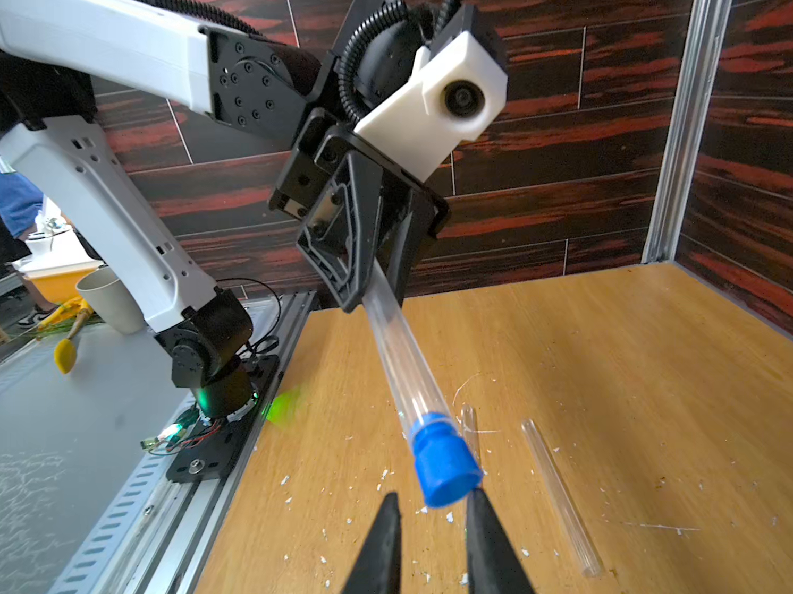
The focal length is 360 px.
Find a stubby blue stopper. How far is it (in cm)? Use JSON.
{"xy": [445, 450], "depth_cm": 9.9}
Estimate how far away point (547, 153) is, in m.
0.661
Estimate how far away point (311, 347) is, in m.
0.600
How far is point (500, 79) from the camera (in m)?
0.174
